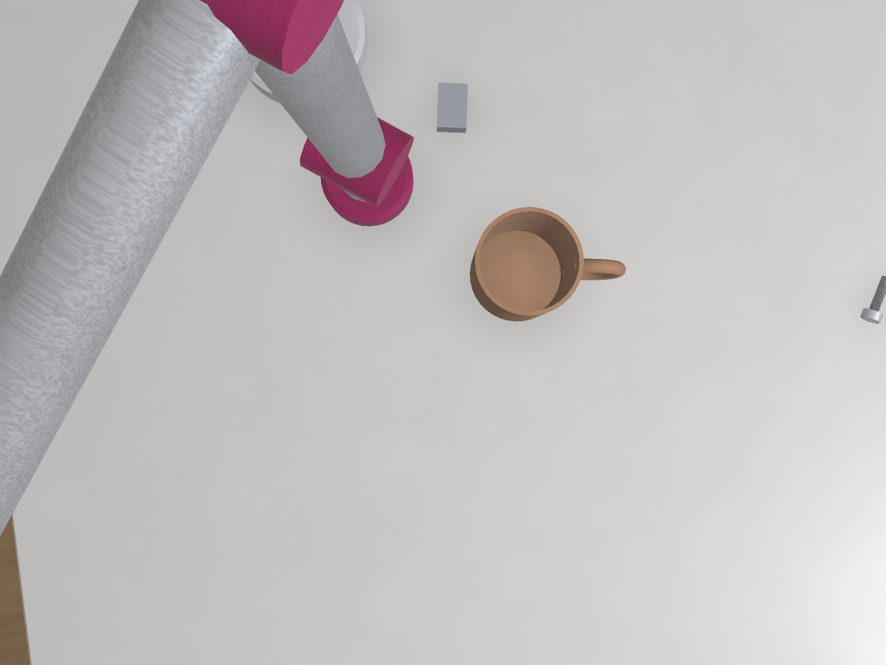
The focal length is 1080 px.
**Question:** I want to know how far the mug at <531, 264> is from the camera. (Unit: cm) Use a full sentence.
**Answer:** The range from the camera to the mug at <531, 264> is 84 centimetres.

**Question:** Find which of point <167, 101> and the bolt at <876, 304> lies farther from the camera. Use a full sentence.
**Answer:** Between point <167, 101> and the bolt at <876, 304>, the greater distance from the camera belongs to the bolt at <876, 304>.

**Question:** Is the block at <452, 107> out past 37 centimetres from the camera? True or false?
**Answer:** True

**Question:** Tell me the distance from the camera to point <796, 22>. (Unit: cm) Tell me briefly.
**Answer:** Point <796, 22> is at a depth of 85 centimetres.

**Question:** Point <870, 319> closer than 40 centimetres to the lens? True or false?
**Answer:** False

